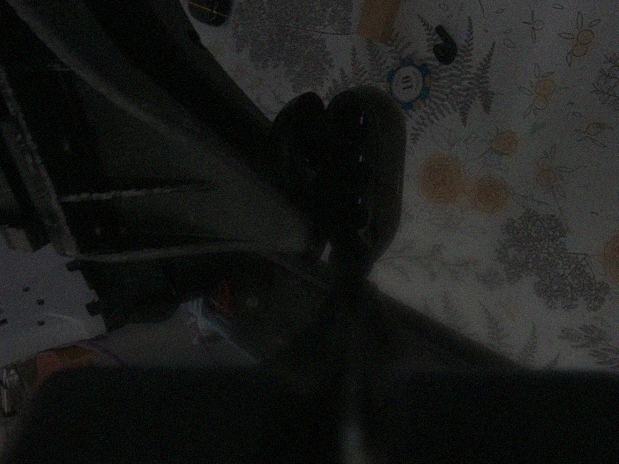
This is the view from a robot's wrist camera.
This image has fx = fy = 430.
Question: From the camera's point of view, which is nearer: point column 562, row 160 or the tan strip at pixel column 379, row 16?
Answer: point column 562, row 160

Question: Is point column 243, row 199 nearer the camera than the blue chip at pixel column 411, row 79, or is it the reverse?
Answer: point column 243, row 199

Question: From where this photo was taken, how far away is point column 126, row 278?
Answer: 427 millimetres

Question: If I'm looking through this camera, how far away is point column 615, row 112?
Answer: 251 millimetres

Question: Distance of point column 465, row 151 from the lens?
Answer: 319 millimetres

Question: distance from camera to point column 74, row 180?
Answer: 147 millimetres

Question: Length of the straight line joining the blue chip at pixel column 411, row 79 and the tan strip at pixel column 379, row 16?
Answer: 56 millimetres

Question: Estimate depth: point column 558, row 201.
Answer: 280 millimetres

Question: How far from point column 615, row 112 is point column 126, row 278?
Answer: 423 millimetres

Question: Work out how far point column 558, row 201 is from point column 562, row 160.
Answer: 28 millimetres

